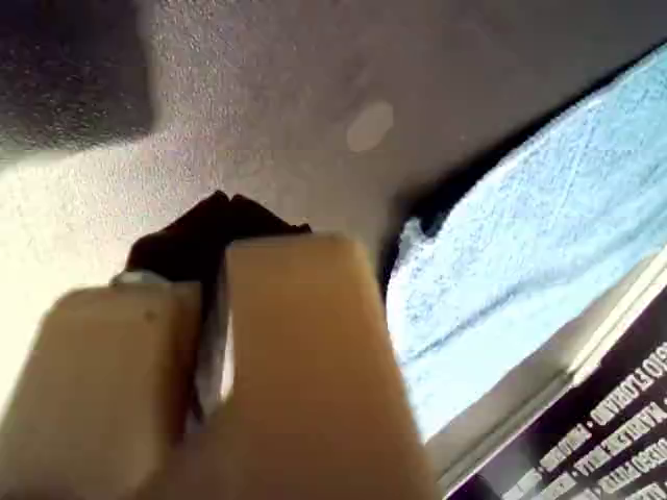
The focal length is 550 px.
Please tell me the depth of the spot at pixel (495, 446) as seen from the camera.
73.6 cm.
